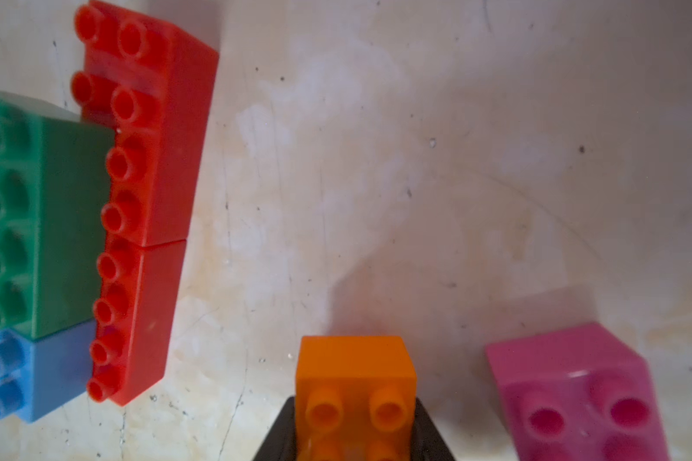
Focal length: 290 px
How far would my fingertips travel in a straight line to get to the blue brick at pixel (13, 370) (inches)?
Around 4 in.
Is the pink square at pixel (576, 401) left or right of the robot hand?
Right.
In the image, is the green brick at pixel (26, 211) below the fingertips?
No.
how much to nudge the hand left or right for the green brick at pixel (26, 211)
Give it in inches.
Left by 4 in.
